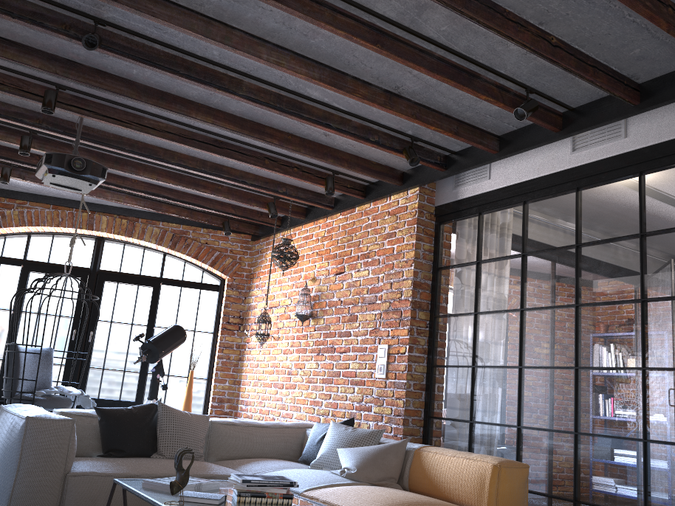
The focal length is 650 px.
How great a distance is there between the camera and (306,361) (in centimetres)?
610

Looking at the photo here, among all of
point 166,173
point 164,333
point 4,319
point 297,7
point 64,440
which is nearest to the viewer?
point 297,7

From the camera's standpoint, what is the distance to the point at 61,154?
14.3ft

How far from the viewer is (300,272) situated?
21.4 feet

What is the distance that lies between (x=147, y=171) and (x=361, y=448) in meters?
3.07

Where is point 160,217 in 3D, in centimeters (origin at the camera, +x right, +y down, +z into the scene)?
(-198, -39, 733)

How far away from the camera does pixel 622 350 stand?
3.65 metres

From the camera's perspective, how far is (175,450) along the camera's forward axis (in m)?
4.37

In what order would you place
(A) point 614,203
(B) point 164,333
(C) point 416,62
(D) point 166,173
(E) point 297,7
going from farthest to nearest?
(B) point 164,333 > (D) point 166,173 > (A) point 614,203 > (C) point 416,62 > (E) point 297,7

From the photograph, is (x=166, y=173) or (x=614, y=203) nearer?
(x=614, y=203)

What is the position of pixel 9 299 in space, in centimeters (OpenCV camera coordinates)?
(-2031, 290, 4082)

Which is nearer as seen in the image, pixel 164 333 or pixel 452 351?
pixel 452 351

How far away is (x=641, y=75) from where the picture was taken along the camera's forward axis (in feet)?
11.5

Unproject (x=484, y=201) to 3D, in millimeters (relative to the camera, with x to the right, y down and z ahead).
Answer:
(1073, -376, 4781)

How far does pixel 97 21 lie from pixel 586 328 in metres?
3.24

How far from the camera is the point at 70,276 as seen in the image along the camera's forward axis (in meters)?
5.72

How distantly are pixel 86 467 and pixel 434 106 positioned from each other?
299cm

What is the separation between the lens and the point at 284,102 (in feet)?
13.6

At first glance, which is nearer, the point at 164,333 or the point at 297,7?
the point at 297,7

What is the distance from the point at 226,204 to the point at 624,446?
14.4ft

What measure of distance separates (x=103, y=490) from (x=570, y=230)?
317cm

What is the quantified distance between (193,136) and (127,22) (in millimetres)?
1452

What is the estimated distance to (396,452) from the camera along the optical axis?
4.11 metres
